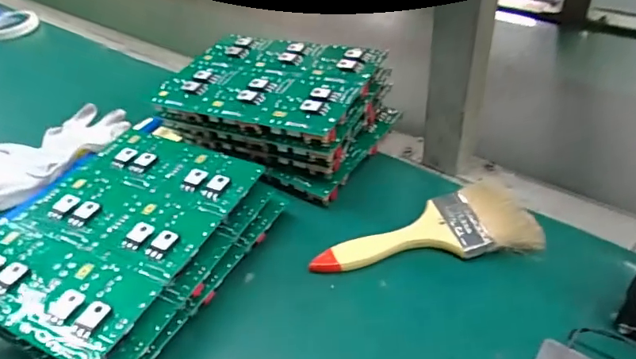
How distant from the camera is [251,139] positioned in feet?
1.57

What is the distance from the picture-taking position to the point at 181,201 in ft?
1.34

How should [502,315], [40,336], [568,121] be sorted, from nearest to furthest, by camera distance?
[40,336] → [502,315] → [568,121]

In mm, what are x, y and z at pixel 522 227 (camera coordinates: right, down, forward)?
(179, 42, 417)

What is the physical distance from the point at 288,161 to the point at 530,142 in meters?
0.37

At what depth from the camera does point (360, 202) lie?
0.49 metres

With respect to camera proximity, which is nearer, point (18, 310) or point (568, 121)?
point (18, 310)

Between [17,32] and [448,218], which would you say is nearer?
[448,218]

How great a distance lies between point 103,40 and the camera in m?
0.81

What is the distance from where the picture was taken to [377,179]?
0.51m

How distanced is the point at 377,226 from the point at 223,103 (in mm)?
199

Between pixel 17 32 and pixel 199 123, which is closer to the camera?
pixel 199 123

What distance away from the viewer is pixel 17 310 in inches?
13.03

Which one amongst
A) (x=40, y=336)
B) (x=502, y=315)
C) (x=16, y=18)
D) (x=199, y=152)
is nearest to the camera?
(x=40, y=336)

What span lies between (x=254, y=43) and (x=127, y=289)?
34.8 centimetres

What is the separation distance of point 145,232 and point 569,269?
0.35m

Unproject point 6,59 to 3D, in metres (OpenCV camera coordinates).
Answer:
(-0.649, -0.249, 0.992)

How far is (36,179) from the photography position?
0.50 metres

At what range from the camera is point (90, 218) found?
0.40 metres

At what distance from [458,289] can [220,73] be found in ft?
1.11

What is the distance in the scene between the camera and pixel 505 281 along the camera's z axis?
15.66 inches

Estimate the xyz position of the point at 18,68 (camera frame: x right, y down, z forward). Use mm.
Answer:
(-629, -232, 999)

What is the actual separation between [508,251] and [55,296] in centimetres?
36.2
